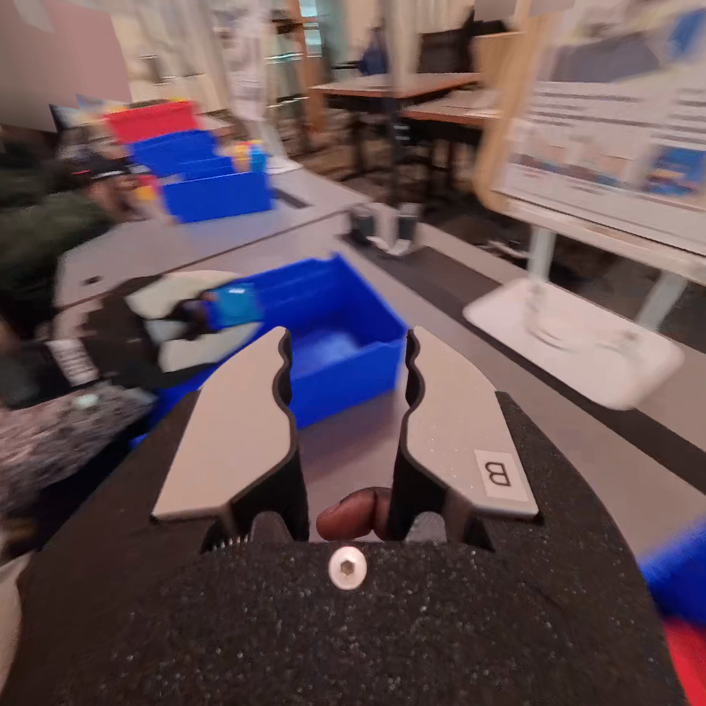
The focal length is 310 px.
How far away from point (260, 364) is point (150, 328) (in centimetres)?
24.4

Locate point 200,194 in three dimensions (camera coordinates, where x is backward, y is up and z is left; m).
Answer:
(-0.808, 0.409, 0.395)

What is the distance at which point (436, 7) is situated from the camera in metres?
4.346

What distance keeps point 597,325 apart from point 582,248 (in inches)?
71.15

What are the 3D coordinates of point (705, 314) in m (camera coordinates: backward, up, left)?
(-1.392, 0.170, -1.559)

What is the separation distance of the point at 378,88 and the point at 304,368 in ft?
8.489

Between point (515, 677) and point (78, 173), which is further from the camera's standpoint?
point (78, 173)

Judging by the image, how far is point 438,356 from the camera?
10.7 cm

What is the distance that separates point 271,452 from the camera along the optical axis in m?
0.073

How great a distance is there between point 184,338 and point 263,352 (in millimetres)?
231

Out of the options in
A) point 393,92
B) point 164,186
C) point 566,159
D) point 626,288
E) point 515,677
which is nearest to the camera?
point 515,677

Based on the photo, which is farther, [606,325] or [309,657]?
[606,325]

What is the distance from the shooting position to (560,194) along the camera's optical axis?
34.4cm

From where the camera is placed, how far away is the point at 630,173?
292mm

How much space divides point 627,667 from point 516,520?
0.022 meters

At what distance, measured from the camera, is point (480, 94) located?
1.992m

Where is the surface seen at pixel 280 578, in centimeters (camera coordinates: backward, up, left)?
(-4.9, -3.5, 1.1)

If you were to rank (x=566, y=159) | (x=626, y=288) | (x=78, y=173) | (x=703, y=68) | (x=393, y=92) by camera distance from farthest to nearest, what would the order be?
(x=626, y=288) > (x=78, y=173) > (x=393, y=92) > (x=566, y=159) > (x=703, y=68)

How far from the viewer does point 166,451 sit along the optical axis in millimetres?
73

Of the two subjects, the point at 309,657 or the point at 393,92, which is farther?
the point at 393,92

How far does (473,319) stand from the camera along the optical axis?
48.1 centimetres

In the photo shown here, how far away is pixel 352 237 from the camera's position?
0.713 meters

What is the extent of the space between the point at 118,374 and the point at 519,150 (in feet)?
1.612
